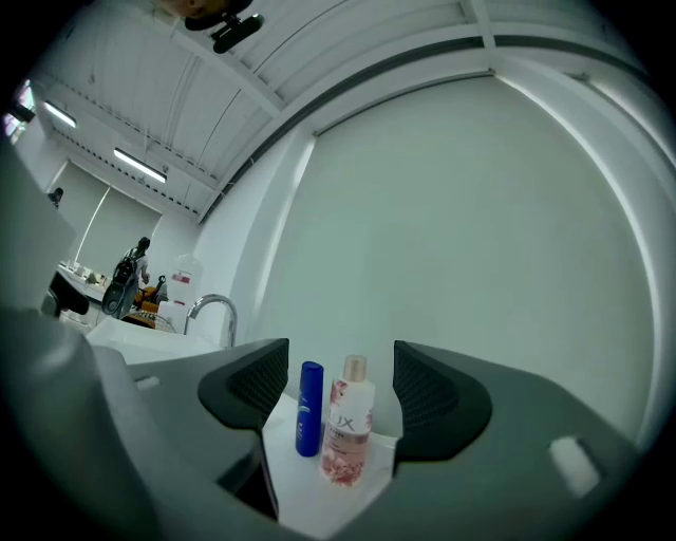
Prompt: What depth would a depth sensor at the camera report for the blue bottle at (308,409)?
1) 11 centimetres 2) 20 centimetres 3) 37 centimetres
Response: 2)

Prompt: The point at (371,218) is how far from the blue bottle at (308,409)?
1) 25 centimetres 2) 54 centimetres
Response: 2)

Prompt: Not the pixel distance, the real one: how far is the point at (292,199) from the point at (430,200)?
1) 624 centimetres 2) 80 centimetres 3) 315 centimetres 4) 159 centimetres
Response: 2)

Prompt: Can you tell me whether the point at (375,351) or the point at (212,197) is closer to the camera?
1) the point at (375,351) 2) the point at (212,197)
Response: 1)

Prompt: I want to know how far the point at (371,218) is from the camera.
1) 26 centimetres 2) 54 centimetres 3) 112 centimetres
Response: 2)

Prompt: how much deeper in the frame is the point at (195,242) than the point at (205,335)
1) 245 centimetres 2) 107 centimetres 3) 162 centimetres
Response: 1)

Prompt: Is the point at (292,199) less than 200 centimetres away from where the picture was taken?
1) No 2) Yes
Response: 2)

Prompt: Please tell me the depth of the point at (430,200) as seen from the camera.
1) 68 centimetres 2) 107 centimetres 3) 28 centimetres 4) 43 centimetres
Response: 4)

